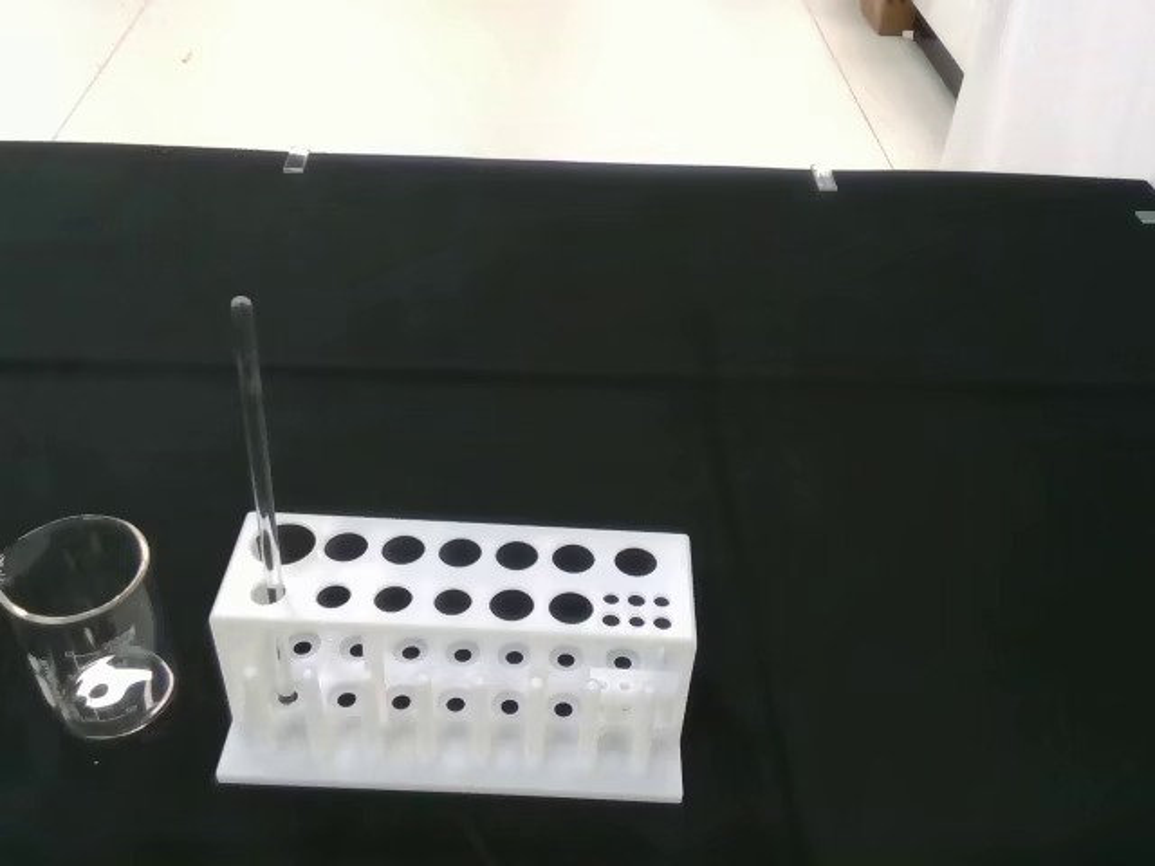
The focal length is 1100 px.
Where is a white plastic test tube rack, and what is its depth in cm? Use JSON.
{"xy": [471, 657], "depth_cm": 53.3}
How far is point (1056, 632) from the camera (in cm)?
65.6
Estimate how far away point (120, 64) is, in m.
2.936
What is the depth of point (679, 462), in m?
0.749
